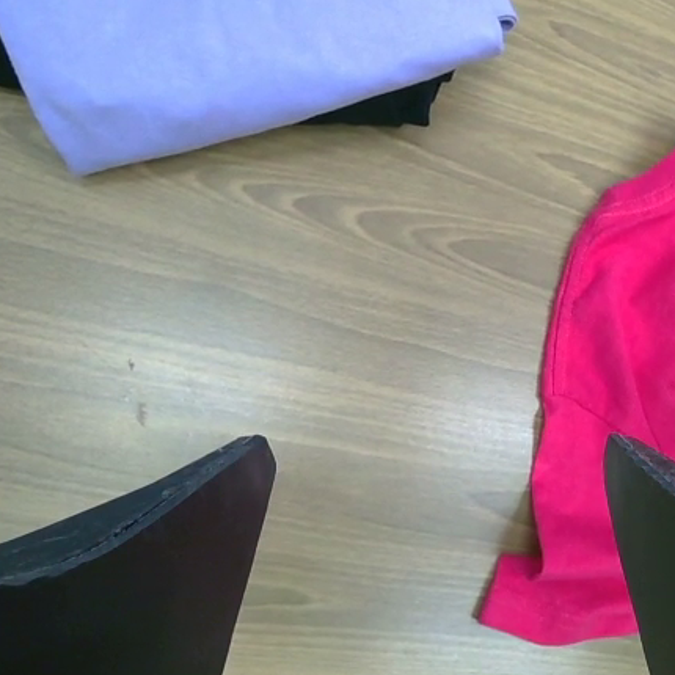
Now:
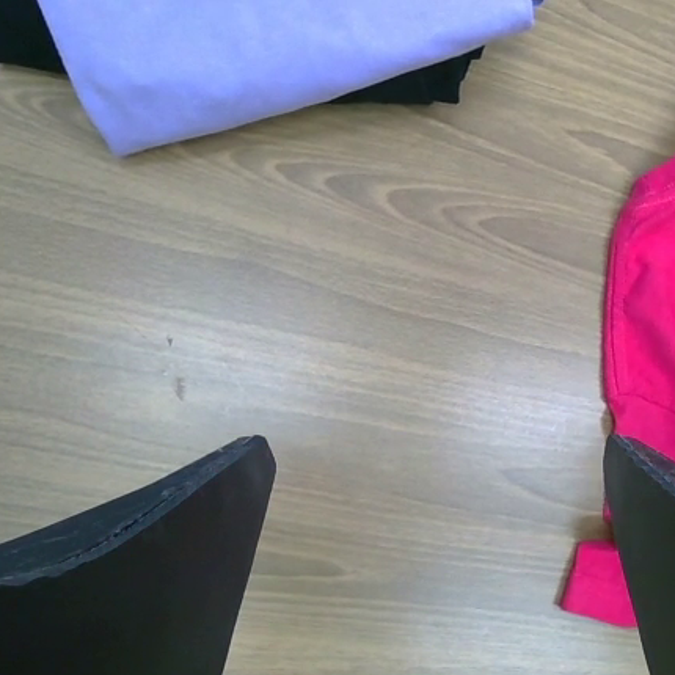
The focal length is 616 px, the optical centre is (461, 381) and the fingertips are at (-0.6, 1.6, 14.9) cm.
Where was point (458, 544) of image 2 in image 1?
[427, 568]
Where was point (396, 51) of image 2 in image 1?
[365, 74]
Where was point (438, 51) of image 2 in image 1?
[408, 75]
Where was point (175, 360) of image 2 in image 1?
[136, 385]
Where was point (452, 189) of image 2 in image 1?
[422, 211]
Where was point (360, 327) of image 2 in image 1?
[328, 350]
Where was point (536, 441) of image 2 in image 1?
[506, 464]
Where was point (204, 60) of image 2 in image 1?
[168, 80]
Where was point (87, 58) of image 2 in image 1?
[45, 77]
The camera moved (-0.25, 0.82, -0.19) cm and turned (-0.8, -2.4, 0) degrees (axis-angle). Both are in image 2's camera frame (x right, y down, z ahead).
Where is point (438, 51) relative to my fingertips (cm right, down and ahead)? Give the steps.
Same point in image 1: (408, 75)
Lens distortion: small
Without the rotation = (408, 75) rotated by (0.8, 2.4, 0) degrees = (434, 65)
Disparity in y = 65 − 51 = 14 px
Pixels from centre = 65 − 381 = -316 px
Depth = (focal length × move down − pixels from centre × move ahead) ÷ disparity = (616 × 0.82 − (-316) × (-0.19)) ÷ 14 = (505.12 − 60.04) ÷ 14 = 445.08 ÷ 14 = 31.8 cm
Right of the camera ≈ -1.2 cm
Down from the camera ≈ -17.2 cm
From the fingertips = (right, down, depth) − fingertips = (-1.2, -17.2, 31.8) − (-0.6, 1.6, 14.9) = (-0.6, -18.8, 16.9) cm
Between the fingers? no
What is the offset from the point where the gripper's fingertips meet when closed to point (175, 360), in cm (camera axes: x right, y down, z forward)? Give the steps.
Same point in image 1: (136, 385)
Lens distortion: small
Without the rotation = (136, 385) rotated by (0.8, 2.4, 0) degrees = (168, 376)
Disparity in y = 376 − 360 = 16 px
Pixels from centre = 376 − 381 = -5 px
Depth = (focal length × move down − pixels from centre × move ahead) ÷ disparity = (616 × 0.82 − (-5) × (-0.19)) ÷ 16 = (505.12 − 0.95) ÷ 16 = 504.17 ÷ 16 = 31.5 cm
Right of the camera = (x − centre x) × depth ÷ focal length = (175 − 461) × 31.5 ÷ 616 = -14.6 cm
Down from the camera = (y − centre y) × depth ÷ focal length = (360 − 381) × 31.5 ÷ 616 = -1.1 cm
From the fingertips = (right, down, depth) − fingertips = (-14.6, -1.1, 31.5) − (-0.6, 1.6, 14.9) = (-14.0, -2.7, 16.6) cm
Between the fingers? no
